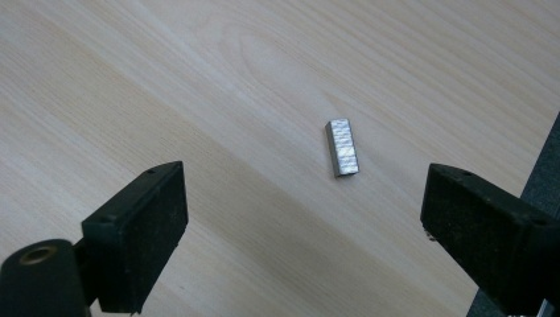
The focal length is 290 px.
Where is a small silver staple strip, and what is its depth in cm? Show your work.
Location: (342, 147)
Edges: (336, 118), (347, 174)
Span in pixels = √((347 − 336)² + (174 − 118)²) = 57 px
Actual span ≈ 3.5 cm
Distance = focal length × actual span / span in pixels = 290 × 3.5 / 57 = 17.8 cm
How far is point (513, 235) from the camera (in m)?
0.063
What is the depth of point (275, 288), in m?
0.161
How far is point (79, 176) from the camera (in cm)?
16.4
